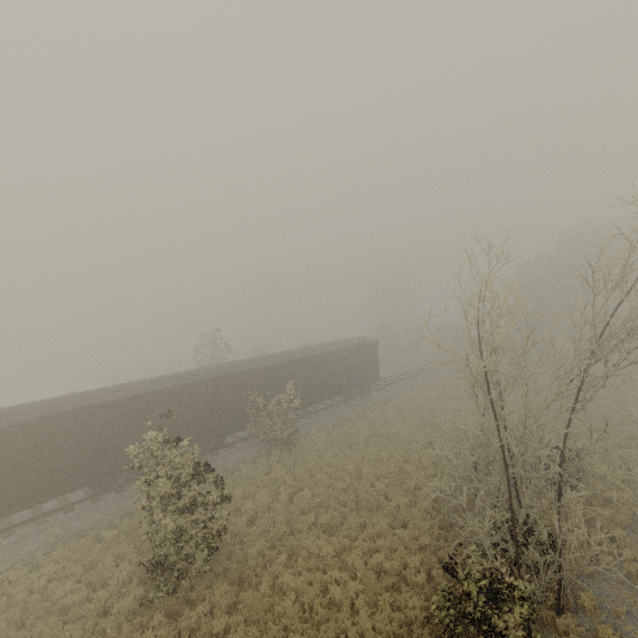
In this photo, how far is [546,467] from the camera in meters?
15.9

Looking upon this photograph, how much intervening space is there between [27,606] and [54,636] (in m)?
1.91

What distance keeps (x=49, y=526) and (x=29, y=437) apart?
13.5 ft

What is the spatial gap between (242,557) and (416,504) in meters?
7.63

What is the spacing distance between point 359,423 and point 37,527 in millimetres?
17737

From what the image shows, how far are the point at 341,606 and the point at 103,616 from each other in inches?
302

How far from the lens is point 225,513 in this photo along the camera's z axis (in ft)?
39.5

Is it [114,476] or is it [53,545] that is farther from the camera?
[114,476]

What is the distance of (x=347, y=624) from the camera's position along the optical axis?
10.3m

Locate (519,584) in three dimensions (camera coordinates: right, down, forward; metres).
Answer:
(4.83, 6.40, 8.47)

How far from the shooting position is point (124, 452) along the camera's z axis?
1765 centimetres

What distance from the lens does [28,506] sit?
594 inches

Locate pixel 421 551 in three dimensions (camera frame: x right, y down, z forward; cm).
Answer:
(384, 870, 1326)

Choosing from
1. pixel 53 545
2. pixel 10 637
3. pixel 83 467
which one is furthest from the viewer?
pixel 83 467

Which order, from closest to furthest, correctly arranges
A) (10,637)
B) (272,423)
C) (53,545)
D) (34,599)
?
(10,637), (34,599), (53,545), (272,423)

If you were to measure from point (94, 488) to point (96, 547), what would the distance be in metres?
3.40

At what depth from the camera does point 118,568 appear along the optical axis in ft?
42.3

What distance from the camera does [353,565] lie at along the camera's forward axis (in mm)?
12569

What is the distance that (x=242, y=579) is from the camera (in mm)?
12617

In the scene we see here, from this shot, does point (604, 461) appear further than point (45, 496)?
Yes

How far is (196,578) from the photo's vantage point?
12.6m

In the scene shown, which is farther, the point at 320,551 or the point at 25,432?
the point at 25,432
